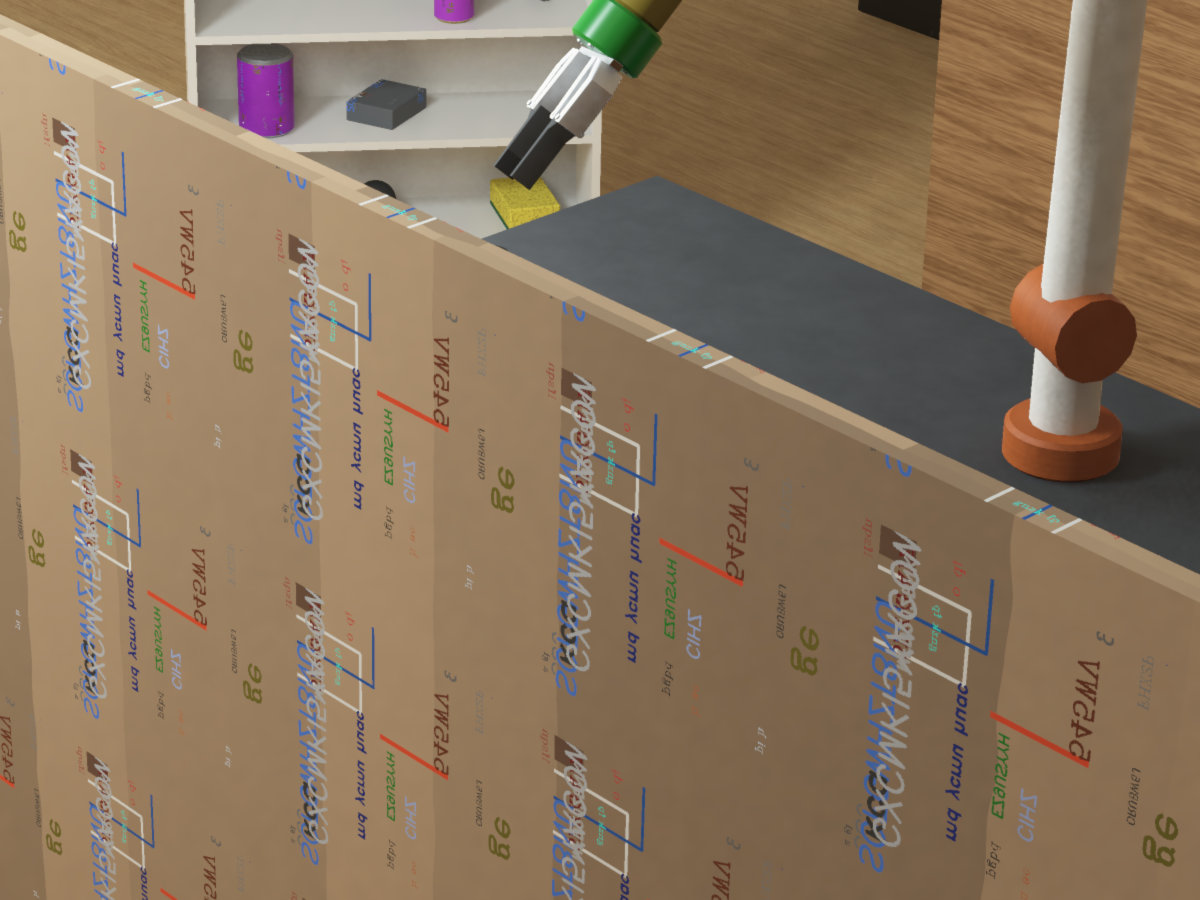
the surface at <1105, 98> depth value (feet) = 9.0
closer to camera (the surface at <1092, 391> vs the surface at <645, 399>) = surface at <645, 399>
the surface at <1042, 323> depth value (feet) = 9.3
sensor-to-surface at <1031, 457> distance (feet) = 9.4
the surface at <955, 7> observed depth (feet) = 15.5
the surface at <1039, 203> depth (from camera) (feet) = 15.4
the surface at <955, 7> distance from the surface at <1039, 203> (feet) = 0.9
